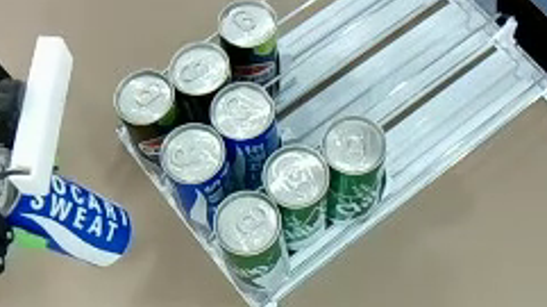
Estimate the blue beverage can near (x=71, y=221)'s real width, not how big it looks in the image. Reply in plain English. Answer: The blue beverage can near (x=71, y=221) has a width of 48 millimetres.
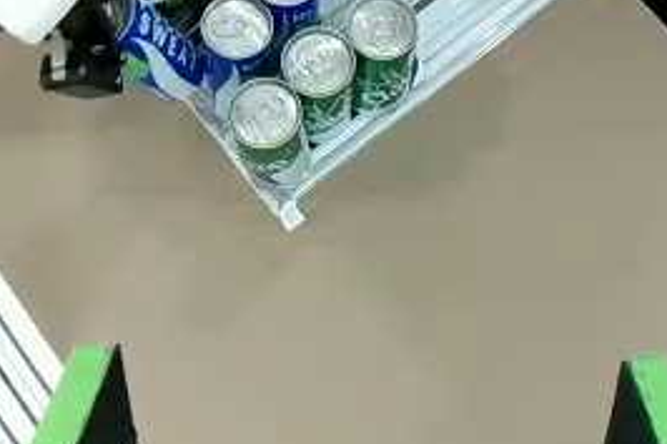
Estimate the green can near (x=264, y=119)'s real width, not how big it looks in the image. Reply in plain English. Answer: The green can near (x=264, y=119) has a width of 48 millimetres.
